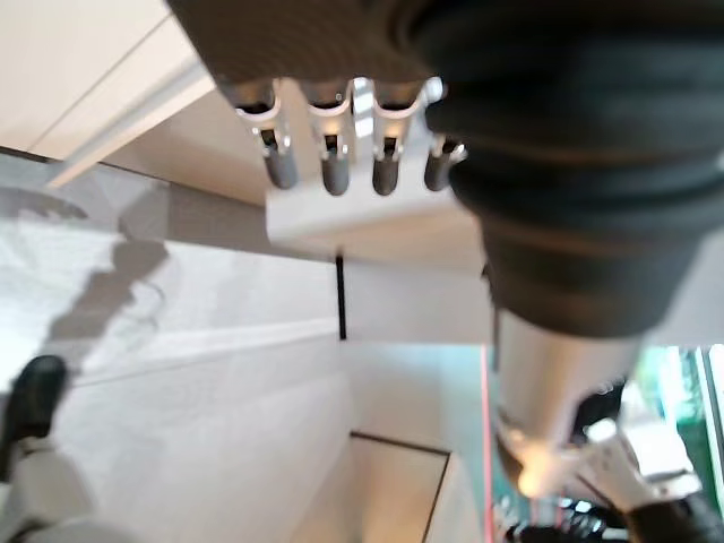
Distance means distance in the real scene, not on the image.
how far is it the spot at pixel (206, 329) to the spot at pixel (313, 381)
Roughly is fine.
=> Roughly 33cm.
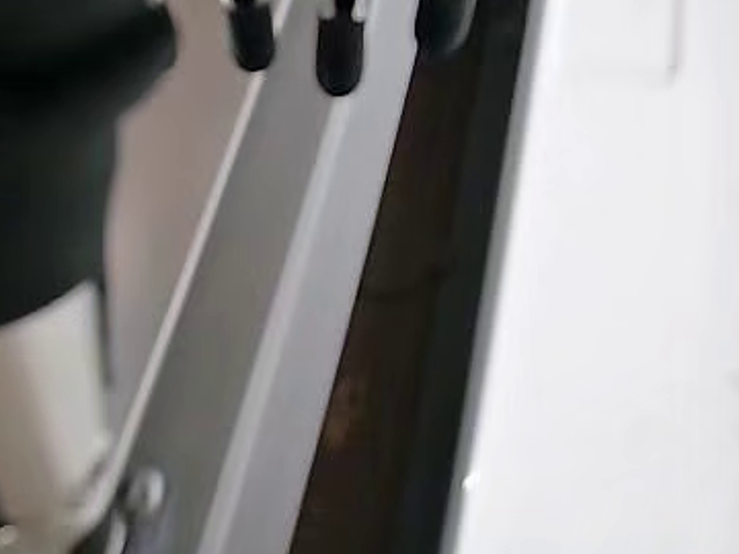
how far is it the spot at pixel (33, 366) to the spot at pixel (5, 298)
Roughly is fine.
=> Roughly 1cm.
